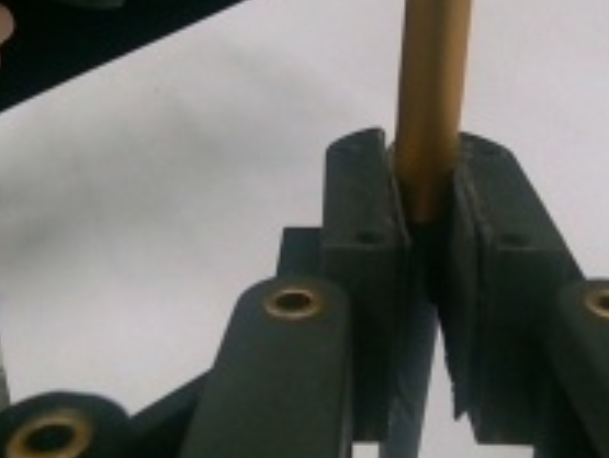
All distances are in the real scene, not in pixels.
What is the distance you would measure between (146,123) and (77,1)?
0.185 metres

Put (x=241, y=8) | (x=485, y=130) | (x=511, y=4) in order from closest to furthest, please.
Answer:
(x=485, y=130), (x=511, y=4), (x=241, y=8)

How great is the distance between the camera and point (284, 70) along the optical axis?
42.8 centimetres

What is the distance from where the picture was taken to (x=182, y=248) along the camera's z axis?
0.328m

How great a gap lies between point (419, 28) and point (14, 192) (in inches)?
14.54

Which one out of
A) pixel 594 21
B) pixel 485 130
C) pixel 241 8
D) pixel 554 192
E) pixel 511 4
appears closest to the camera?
pixel 554 192

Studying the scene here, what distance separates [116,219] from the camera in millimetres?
360

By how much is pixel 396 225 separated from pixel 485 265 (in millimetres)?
11

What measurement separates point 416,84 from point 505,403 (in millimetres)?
39

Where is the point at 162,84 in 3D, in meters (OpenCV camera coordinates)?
(-0.090, -0.093, 0.459)

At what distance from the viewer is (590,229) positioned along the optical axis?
0.260m

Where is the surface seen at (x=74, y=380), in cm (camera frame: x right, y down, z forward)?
(-8.8, 5.7, 28.6)

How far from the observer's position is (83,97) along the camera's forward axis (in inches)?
18.80

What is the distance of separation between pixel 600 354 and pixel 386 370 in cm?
2.4

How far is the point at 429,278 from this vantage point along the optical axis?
0.319 ft

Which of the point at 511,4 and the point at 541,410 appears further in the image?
the point at 511,4

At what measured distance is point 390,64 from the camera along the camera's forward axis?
396 mm

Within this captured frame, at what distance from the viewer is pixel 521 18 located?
392 mm

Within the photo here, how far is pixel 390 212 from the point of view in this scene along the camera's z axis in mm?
84

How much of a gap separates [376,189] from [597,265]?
18.4 centimetres

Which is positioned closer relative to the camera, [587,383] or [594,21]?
[587,383]

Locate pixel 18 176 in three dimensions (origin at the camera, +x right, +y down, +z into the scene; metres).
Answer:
(-0.165, -0.031, 0.423)

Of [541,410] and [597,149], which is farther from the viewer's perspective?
[597,149]
